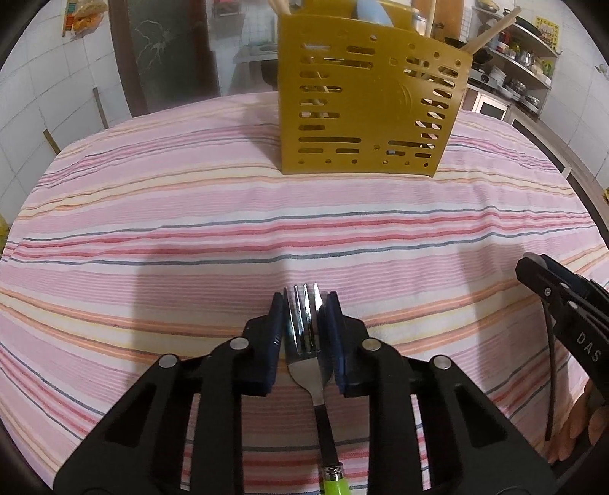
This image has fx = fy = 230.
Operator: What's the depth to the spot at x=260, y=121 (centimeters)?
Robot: 24.3 cm.
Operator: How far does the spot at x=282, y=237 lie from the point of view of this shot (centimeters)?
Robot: 14.8 cm.
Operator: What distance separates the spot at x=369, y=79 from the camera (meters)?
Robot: 0.129 m.
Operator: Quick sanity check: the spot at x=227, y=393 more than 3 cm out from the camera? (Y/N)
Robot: Y.
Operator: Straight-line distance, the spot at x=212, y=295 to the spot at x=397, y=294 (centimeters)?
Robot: 10.5 cm.
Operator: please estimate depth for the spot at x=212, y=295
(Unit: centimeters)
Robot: 12.4 cm.
